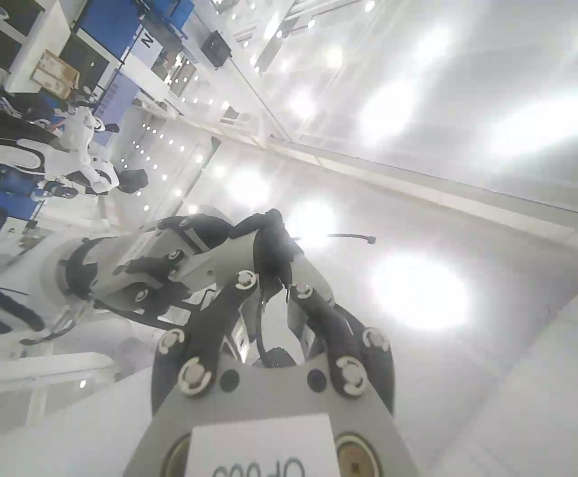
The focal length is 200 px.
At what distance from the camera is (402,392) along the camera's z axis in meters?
1.669

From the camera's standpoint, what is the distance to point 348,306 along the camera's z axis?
2.210m

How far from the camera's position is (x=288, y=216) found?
3131mm

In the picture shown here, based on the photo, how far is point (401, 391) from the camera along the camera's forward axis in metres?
1.675
